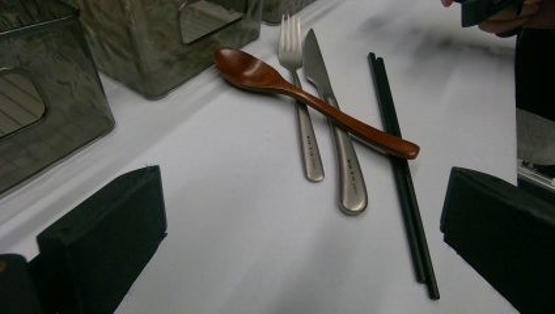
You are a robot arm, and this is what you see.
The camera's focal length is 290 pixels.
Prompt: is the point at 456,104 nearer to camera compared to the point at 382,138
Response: no

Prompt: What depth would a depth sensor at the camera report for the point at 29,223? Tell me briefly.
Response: 14.7 centimeters from the camera.

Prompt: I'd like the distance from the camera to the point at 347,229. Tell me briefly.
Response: Estimated at 16.8 centimeters.

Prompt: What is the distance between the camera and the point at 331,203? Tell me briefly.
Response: Estimated at 17.9 centimeters.

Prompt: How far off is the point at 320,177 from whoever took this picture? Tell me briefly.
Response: 18.9 centimeters or so.

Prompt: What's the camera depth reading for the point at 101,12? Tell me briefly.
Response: It's 18.2 centimeters away.

